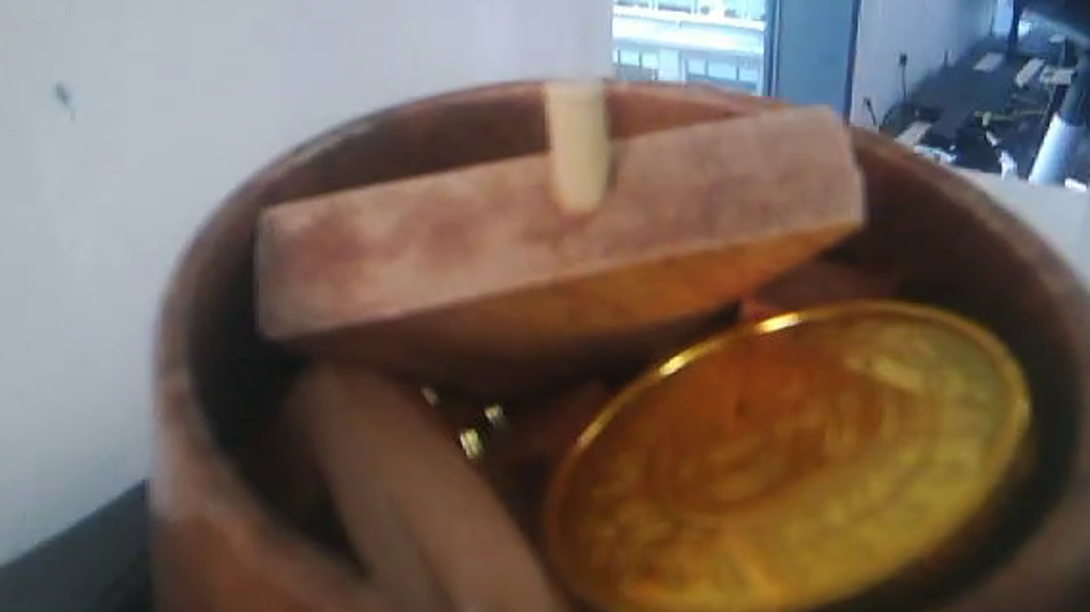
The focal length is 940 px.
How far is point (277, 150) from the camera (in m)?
0.50
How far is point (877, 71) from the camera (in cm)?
241.4
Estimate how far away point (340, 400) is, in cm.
8.7
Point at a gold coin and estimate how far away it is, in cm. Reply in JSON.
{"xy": [806, 453], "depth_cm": 8.5}
